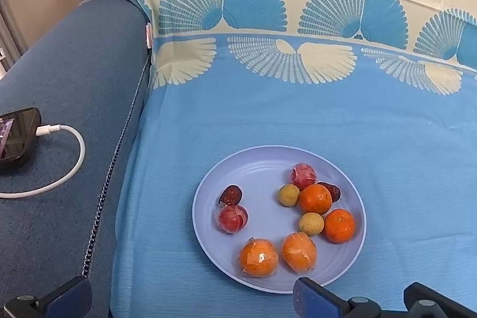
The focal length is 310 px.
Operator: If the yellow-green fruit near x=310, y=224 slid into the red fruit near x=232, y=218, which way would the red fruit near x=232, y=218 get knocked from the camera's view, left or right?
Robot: left
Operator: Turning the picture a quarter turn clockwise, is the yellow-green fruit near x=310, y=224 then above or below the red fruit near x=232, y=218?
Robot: below
